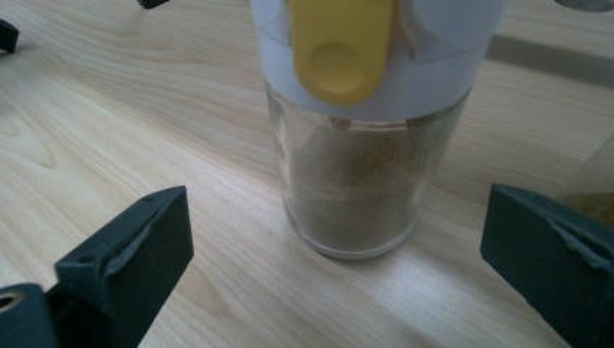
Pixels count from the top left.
[request] What's the camera's distance to the wooden counter seen at (x=132, y=122)? (Unit: metres)
[reply] about 0.205 meters
